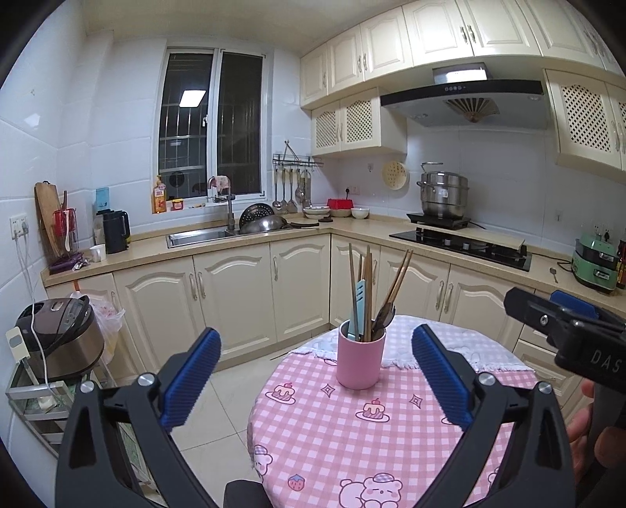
Question: What depth would a depth sensor at the camera report for the spot at pixel (113,193)?
Answer: 43.1 inches

Question: What depth would a depth sensor at the camera report for the spot at pixel (439,348)?
Answer: 3.4 inches

Question: What depth would a depth sensor at the camera report for the spot at pixel (298,312)?
Answer: 61.1 inches

